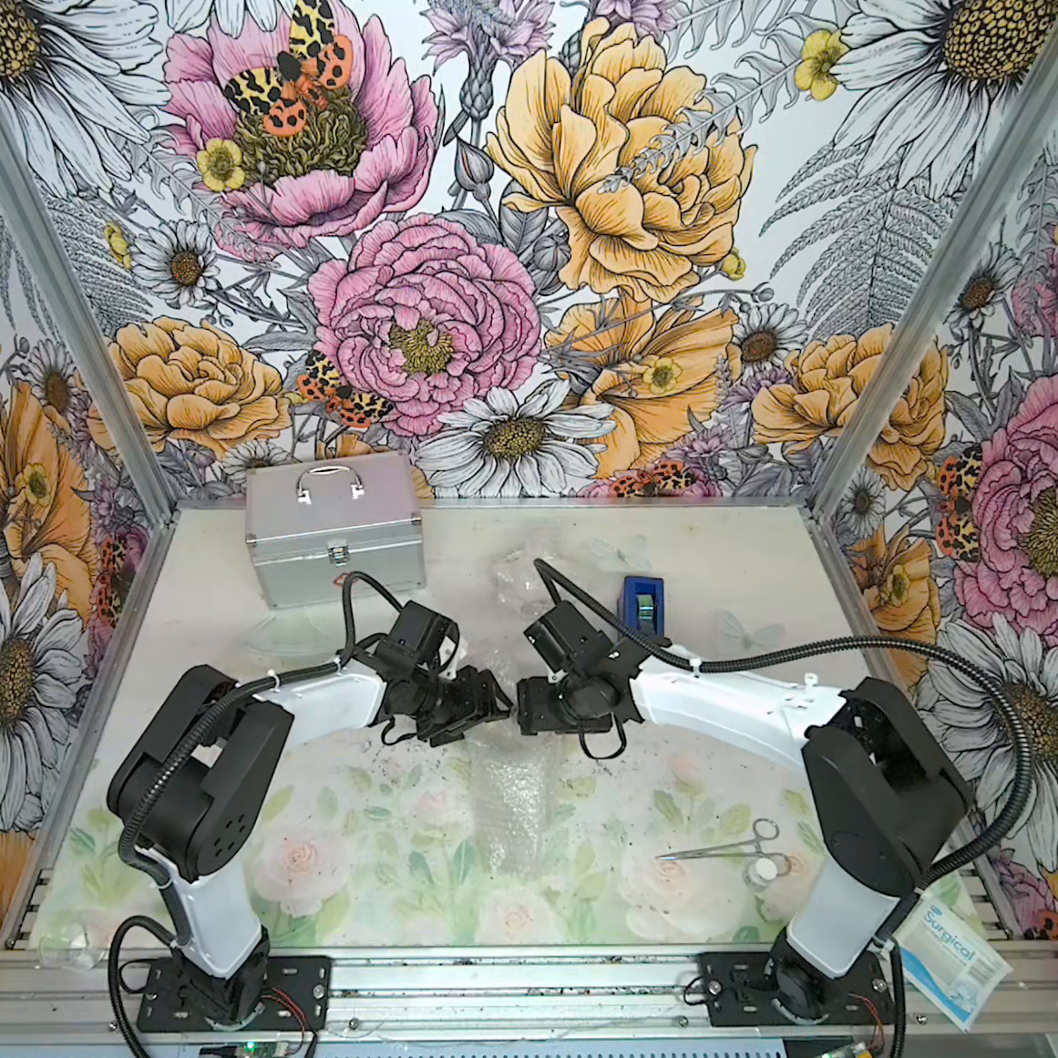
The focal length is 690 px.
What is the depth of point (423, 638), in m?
0.774
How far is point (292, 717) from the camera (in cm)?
51.9
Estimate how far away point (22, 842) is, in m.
0.886
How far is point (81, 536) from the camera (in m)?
1.026
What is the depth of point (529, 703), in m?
0.821
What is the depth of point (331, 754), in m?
0.937
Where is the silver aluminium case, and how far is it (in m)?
(309, 526), 0.998 m
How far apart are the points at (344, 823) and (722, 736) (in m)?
0.505
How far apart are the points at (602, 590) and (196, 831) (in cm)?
79.0
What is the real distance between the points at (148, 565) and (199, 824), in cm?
84.3
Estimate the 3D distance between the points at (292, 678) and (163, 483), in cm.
77.6
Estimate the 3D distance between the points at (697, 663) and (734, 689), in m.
0.039
